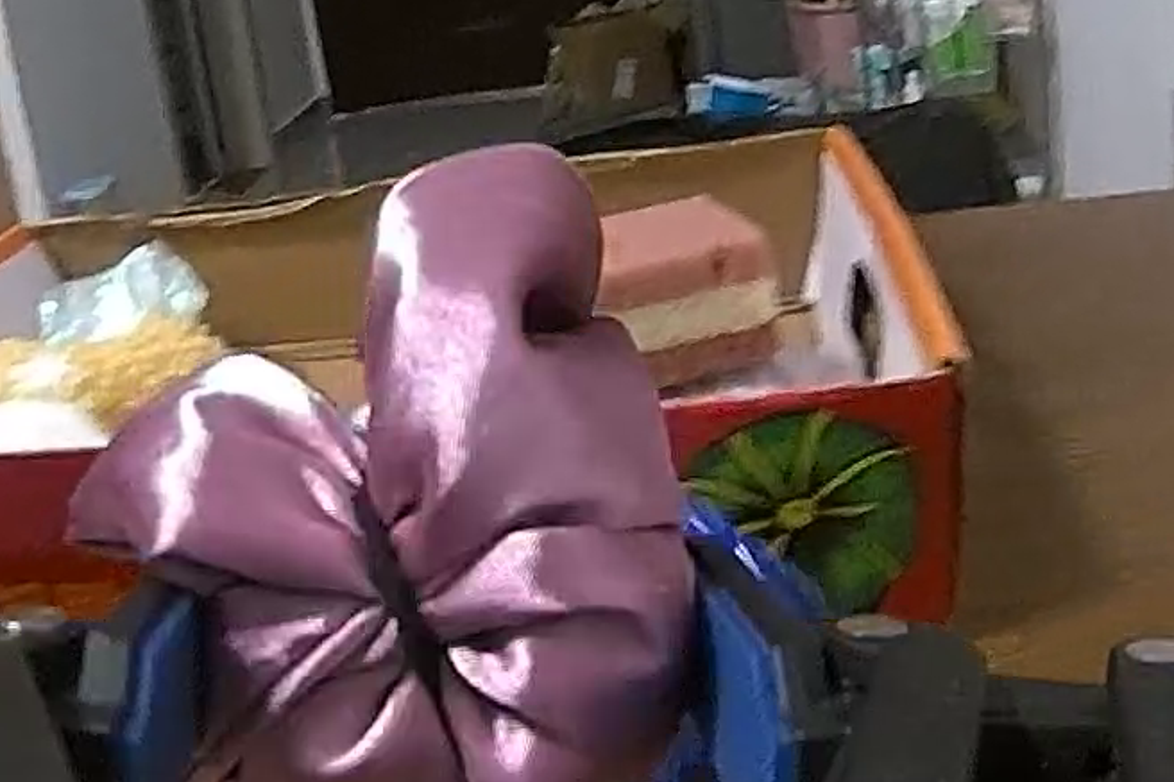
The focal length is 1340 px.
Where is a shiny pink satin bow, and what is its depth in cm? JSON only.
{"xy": [516, 480], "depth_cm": 12.0}
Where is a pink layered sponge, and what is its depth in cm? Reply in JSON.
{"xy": [684, 271], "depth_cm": 32.3}
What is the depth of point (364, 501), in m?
0.125
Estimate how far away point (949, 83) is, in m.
1.847
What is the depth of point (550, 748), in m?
0.116
